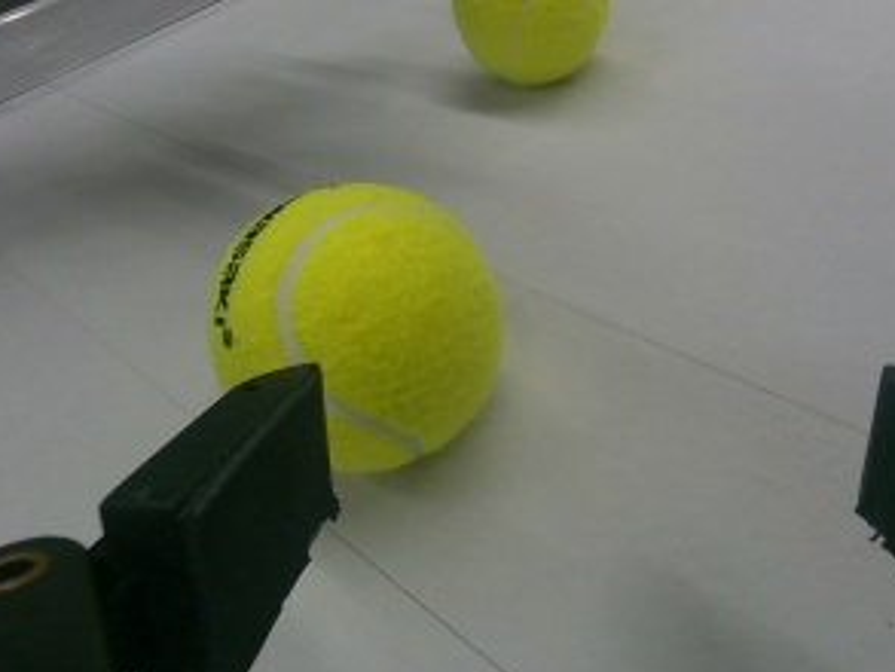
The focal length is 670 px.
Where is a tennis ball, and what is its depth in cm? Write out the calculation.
Pixel: (355, 288)
Edge pixels: (246, 231), (481, 407)
Span in the image = √((481 − 246)² + (407 − 231)²) = 294 px
Real span ≈ 6.3 cm
Distance from the camera = focal length × real span ÷ span in the image = 670 × 6.3 ÷ 294 = 14.4 cm
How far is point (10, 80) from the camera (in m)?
0.396
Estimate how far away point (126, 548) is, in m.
0.062
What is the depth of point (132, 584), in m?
0.063
